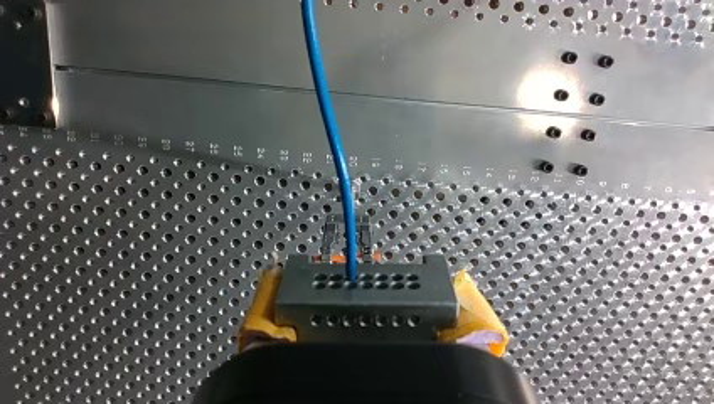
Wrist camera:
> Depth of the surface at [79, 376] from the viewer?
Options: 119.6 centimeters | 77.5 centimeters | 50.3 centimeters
50.3 centimeters
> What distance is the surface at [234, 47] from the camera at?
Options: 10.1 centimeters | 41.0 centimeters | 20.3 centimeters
41.0 centimeters
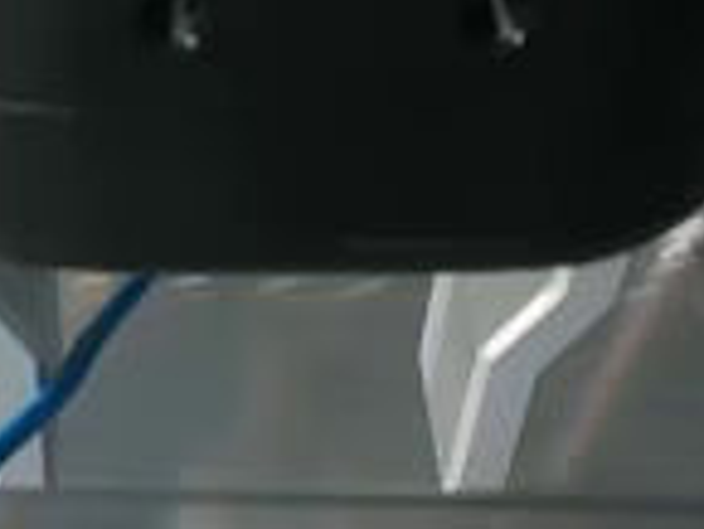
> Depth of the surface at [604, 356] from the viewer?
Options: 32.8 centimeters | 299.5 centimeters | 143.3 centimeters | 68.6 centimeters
32.8 centimeters
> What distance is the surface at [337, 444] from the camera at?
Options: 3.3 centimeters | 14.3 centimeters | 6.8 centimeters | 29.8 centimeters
29.8 centimeters
